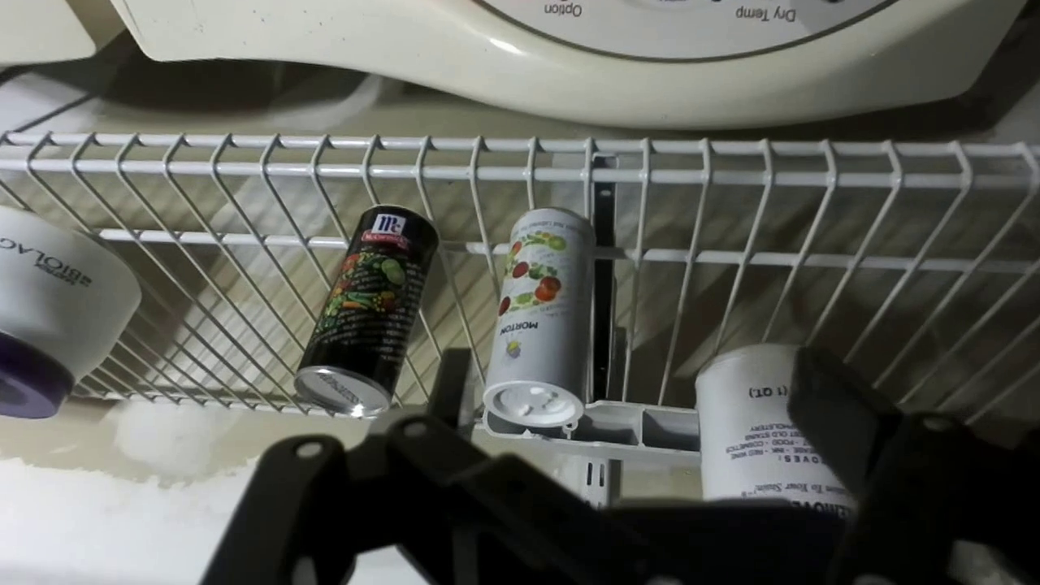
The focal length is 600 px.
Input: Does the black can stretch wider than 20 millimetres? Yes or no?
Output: Yes.
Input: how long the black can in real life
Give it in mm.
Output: 98 millimetres.
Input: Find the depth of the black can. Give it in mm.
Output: 249 millimetres.
